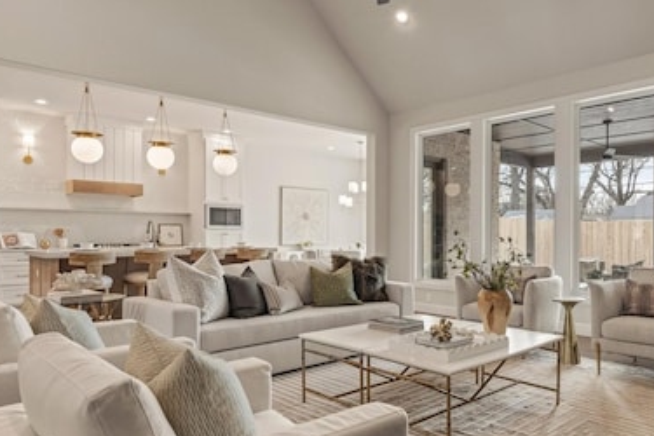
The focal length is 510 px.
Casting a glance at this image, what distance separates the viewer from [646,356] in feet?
11.3

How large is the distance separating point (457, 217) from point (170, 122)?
4943 mm

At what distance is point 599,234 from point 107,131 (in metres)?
7.31

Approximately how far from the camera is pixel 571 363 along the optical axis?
3940 mm

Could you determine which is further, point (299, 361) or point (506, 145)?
point (506, 145)

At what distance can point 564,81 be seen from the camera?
17.7 feet

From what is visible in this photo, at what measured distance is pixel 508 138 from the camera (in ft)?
20.5

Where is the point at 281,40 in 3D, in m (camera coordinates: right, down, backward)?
(-0.50, -2.10, -6.24)

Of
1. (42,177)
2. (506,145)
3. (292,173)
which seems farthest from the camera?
(292,173)

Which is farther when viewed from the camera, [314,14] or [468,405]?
[314,14]

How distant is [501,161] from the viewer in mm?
6355

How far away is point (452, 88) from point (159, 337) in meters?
5.71

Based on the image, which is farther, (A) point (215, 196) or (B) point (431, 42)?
(A) point (215, 196)

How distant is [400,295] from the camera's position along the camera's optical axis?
4720mm

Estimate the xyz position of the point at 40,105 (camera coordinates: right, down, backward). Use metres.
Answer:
(-3.93, -1.56, -7.78)

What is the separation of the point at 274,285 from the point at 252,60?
2837mm

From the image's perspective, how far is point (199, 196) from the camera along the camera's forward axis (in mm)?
9167

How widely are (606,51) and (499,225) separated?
234 centimetres

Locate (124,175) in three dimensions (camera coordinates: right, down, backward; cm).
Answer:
(-317, -67, -869)

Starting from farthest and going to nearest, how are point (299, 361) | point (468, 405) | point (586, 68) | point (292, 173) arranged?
point (292, 173) → point (586, 68) → point (299, 361) → point (468, 405)

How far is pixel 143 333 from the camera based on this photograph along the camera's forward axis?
1.57 m

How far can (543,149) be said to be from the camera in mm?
5854

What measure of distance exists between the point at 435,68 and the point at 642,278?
363 cm
